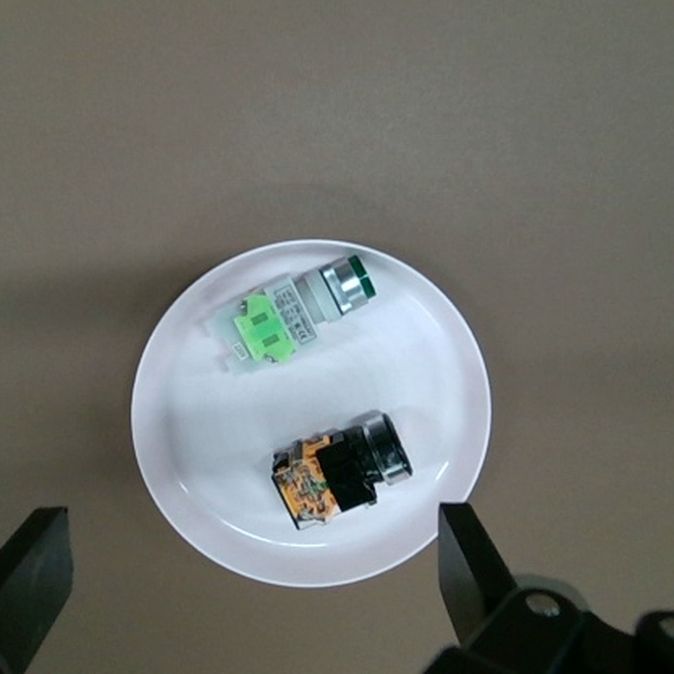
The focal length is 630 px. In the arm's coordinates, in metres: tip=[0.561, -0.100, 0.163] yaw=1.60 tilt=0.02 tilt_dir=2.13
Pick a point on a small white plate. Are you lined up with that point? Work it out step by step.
Small white plate: pixel (194, 446)
Where the gripper would land: (266, 367)
Gap right in the image ≈ -0.039 m
Gap up in the image ≈ -0.043 m
Image right, in the arm's axes = (cos(yaw), sin(yaw)) = (cos(1.60), sin(1.60)) = (-0.029, 1.000)
Image up, in the arm's axes = (-sin(yaw), cos(yaw)) = (-1.000, -0.029)
Move = gap right * image right + gap up * image up = -0.039 * (-0.029, 1.000) + (-0.043) * (-1.000, -0.029) = (0.044, -0.038) m
Target = tip + move = (0.561, -0.100) + (0.044, -0.038) = (0.605, -0.138) m
Length of the move = sqrt(0.044^2 + (-0.038)^2) = 0.058 m
Lined up (within 0.02 m)? 0.058 >= 0.02, so no
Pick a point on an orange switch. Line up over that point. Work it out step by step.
Orange switch: pixel (337, 480)
Where the gripper would land: (266, 367)
Gap right in the image ≈ 0.034 m
Gap up in the image ≈ -0.052 m
Image right, in the arm's axes = (cos(yaw), sin(yaw)) = (cos(1.60), sin(1.60)) = (-0.029, 1.000)
Image up, in the arm's axes = (-sin(yaw), cos(yaw)) = (-1.000, -0.029)
Move = gap right * image right + gap up * image up = 0.034 * (-0.029, 1.000) + (-0.052) * (-1.000, -0.029) = (0.051, 0.036) m
Target = tip + move = (0.561, -0.100) + (0.051, 0.036) = (0.612, -0.064) m
Length of the move = sqrt(0.051^2 + 0.036^2) = 0.062 m
Lined up to begin with (within 0.02 m)? 0.062 >= 0.02, so no
